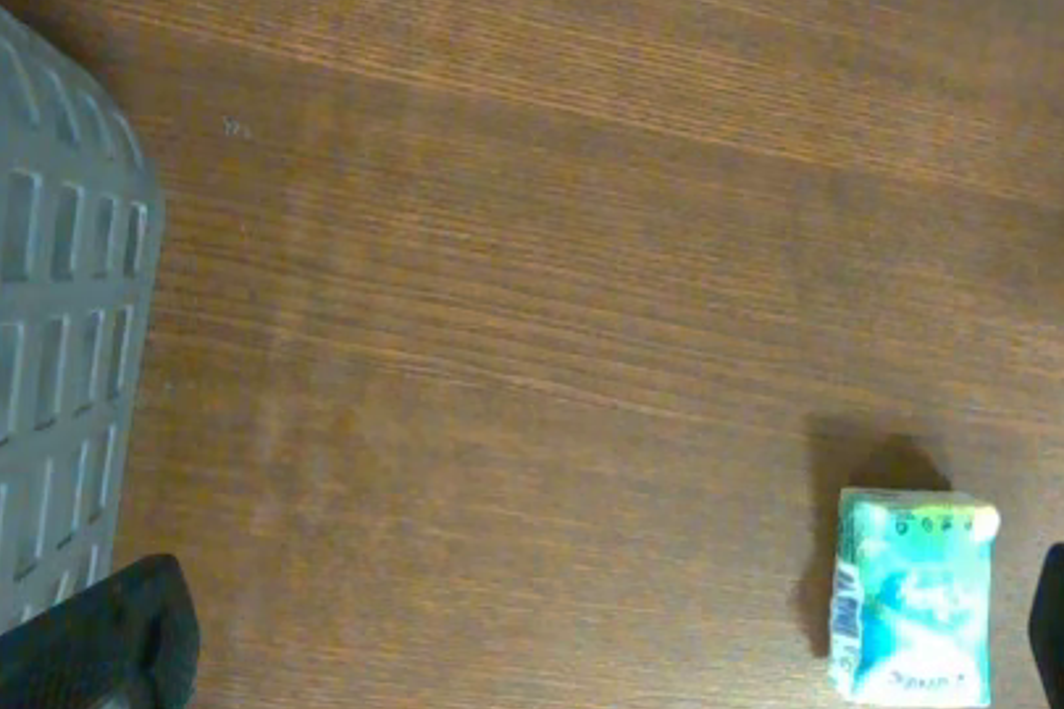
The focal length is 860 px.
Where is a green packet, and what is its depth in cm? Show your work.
Location: (912, 568)
Opposite edges: (834, 594), (989, 603)
Size in the image = √((989 − 834)² + (603 − 594)²) = 155 px
Real size ≈ 5.3 cm
Depth = focal length × real size / size in the image = 860 × 5.3 / 155 = 29.4 cm
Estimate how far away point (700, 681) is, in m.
0.326
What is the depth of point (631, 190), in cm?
32.1
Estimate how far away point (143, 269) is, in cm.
28.9
